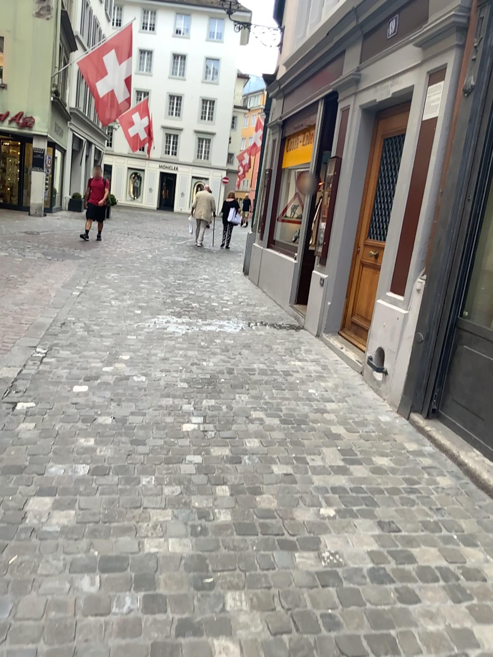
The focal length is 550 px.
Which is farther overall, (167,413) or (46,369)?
(46,369)

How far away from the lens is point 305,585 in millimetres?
2033

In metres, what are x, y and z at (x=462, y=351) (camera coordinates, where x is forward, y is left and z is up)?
(3.39, -1.35, -0.19)

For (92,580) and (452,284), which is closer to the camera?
(92,580)

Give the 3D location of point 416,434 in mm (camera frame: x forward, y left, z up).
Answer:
(3533, -1103, -728)

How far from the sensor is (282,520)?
242 centimetres

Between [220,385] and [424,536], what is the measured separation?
78.4 inches

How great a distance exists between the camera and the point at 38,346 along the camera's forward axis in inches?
177

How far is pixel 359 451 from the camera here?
3.20 meters

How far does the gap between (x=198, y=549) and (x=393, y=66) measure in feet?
13.5

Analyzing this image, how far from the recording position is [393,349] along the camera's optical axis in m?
3.98

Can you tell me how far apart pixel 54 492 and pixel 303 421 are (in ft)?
5.46

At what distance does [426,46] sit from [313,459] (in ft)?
9.83

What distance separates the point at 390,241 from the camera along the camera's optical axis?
414 centimetres

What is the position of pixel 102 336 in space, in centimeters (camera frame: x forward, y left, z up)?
(494, 129, -14)

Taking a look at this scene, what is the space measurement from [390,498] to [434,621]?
0.82 m

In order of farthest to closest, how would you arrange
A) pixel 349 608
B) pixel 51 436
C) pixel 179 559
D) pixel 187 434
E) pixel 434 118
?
pixel 434 118, pixel 187 434, pixel 51 436, pixel 179 559, pixel 349 608

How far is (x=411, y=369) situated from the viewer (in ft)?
12.2

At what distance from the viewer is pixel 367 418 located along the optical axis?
3740 millimetres

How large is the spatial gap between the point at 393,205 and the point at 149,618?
3.32 meters

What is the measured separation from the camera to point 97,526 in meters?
2.26

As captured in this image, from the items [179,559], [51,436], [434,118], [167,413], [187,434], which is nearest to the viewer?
[179,559]

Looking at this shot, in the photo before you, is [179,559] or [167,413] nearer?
[179,559]
